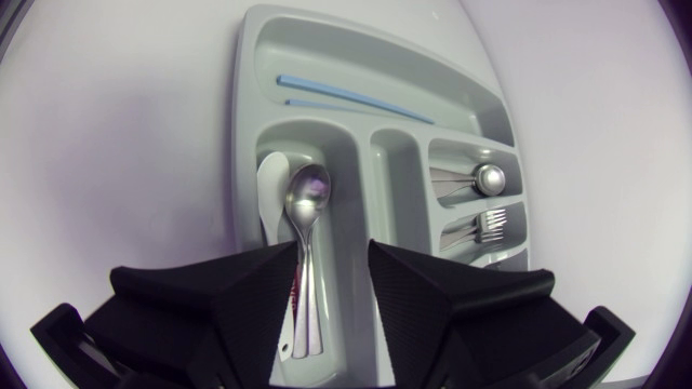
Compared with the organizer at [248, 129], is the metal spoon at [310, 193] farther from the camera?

Yep.

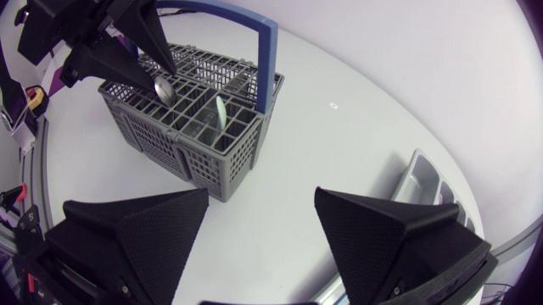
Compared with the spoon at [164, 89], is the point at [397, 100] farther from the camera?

Yep.

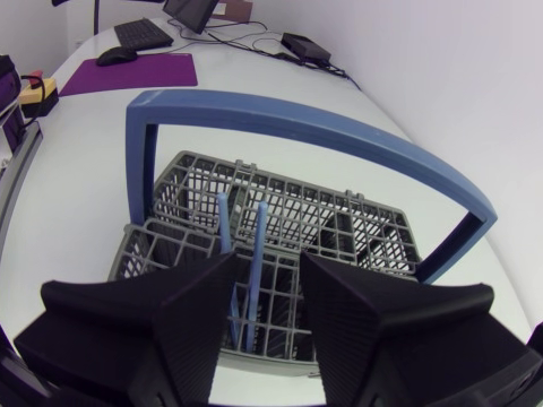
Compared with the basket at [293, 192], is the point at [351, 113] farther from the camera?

Yep.

